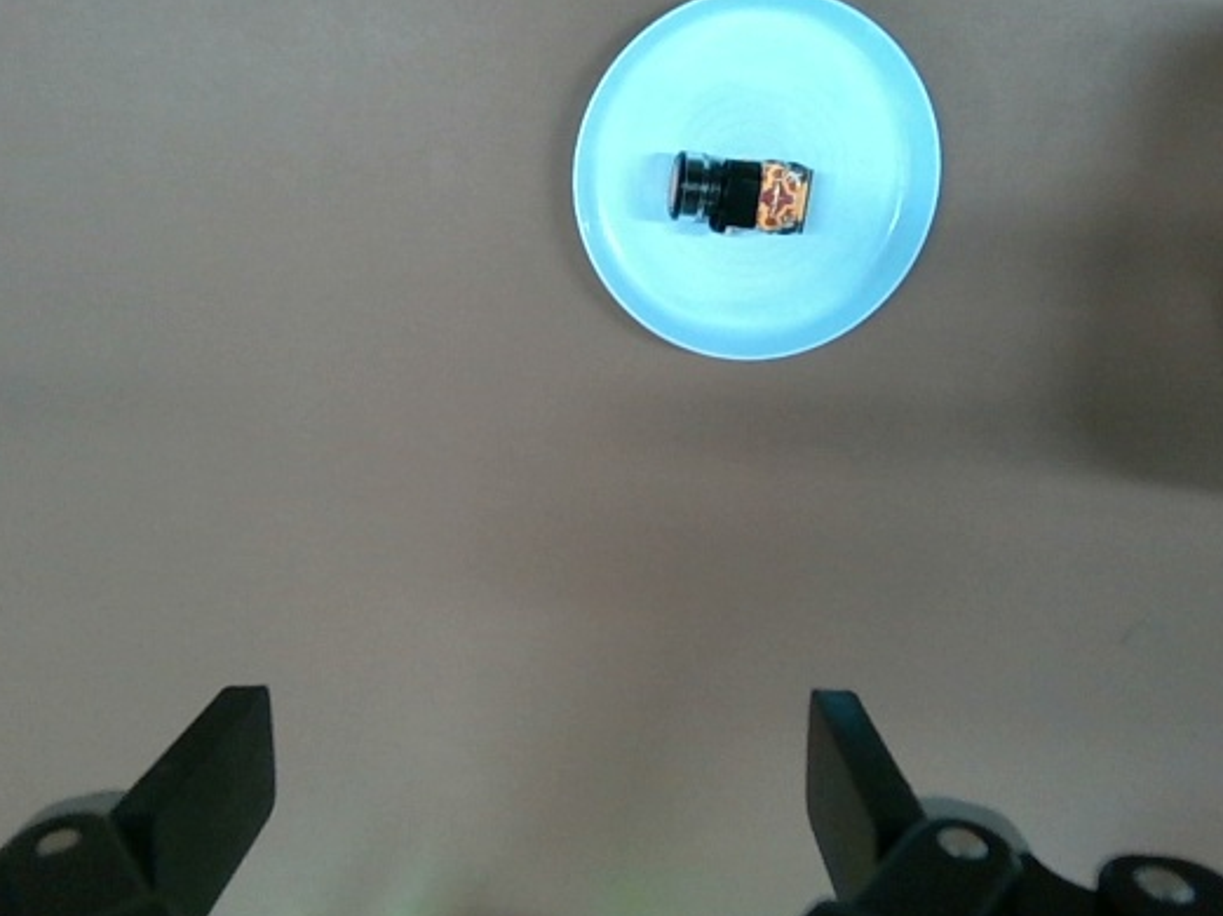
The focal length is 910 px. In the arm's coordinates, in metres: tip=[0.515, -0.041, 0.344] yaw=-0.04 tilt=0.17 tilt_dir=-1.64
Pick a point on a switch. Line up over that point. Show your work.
Switch: pixel (742, 193)
Going straight down, the gripper lands at: (580, 345)
Offset right in the image: about 0.083 m
Offset up in the image: about 0.082 m
Image right, in the arm's axes = (cos(yaw), sin(yaw)) = (cos(-0.04), sin(-0.04)) = (0.999, -0.040)
Image up, in the arm's axes = (-sin(yaw), cos(yaw)) = (0.040, 0.999)
Move = offset right * image right + offset up * image up = 0.083 * (0.999, -0.040) + 0.082 * (0.040, 0.999) = (0.086, 0.079) m
Goal = tip + move = (0.515, -0.041) + (0.086, 0.079) = (0.601, 0.038) m
Length of the move = sqrt(0.086^2 + 0.079^2) = 0.117 m
Lined up to begin with (within 0.02 m)? 0.117 >= 0.02, so no
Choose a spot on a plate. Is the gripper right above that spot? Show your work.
Plate: pixel (649, 280)
Going straight down, the gripper lands at: (580, 345)
Offset right in the image: about 0.038 m
Offset up in the image: about 0.036 m
Image right, in the arm's axes = (cos(yaw), sin(yaw)) = (cos(-0.04), sin(-0.04)) = (0.999, -0.040)
Image up, in the arm's axes = (-sin(yaw), cos(yaw)) = (0.040, 0.999)
Move = offset right * image right + offset up * image up = 0.038 * (0.999, -0.040) + 0.036 * (0.040, 0.999) = (0.039, 0.034) m
Goal = tip + move = (0.515, -0.041) + (0.039, 0.034) = (0.554, -0.007) m
Length of the move = sqrt(0.039^2 + 0.034^2) = 0.052 m
Lined up (within 0.02 m)? 0.052 >= 0.02, so no
